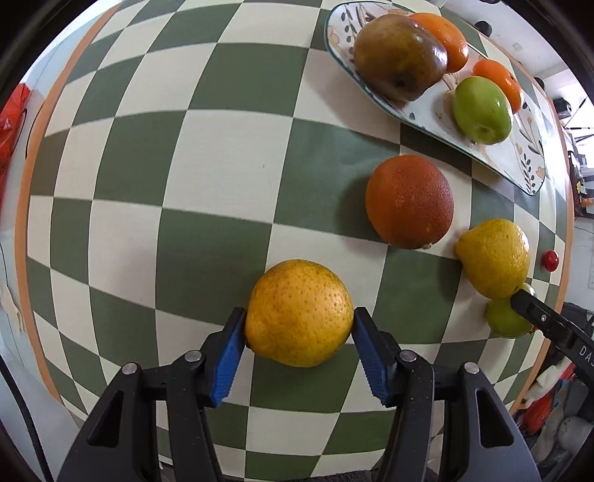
1. Does the right half of the photo contain more or less of the oval patterned plate near [434, 121] than the left half?
more
2. If this photo were printed on thin paper, held up to a light and viewed from the back, on which side would the oval patterned plate near [434, 121] be: left or right?
left
